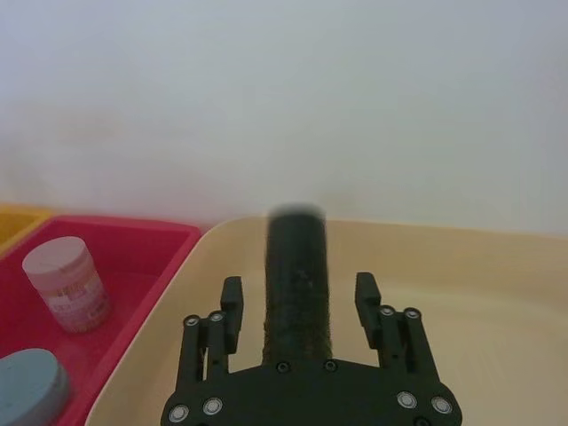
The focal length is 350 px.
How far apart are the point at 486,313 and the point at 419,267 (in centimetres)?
7.5

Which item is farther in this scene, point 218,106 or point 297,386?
point 218,106

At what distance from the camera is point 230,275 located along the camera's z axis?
1.195 feet

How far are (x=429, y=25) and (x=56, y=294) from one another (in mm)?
364

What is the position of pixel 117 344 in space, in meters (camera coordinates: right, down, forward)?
(-0.114, 0.090, 0.236)

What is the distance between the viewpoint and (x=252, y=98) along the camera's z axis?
29.7 cm

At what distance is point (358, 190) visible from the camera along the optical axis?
32.7cm

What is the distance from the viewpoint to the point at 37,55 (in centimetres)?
31.1

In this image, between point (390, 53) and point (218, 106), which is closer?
point (390, 53)

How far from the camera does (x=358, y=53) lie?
26.4 centimetres

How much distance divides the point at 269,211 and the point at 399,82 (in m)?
0.171

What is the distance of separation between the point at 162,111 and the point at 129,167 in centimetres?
7.9

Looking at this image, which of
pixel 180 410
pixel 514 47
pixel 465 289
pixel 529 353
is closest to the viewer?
pixel 180 410

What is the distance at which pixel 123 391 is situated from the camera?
216mm

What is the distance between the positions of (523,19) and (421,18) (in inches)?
2.63

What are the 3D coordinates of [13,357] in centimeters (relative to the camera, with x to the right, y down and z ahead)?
(-16.8, 8.9, 21.4)

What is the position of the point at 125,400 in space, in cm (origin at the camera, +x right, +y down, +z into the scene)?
(-10.1, 11.8, 21.7)

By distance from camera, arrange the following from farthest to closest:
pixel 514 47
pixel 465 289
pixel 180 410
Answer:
pixel 465 289 > pixel 514 47 > pixel 180 410

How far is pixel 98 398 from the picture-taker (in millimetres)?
209

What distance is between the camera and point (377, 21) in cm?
25.0

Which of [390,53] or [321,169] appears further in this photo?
[321,169]

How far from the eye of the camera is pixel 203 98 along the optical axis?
305 mm

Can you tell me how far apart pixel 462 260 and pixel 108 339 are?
0.341 m
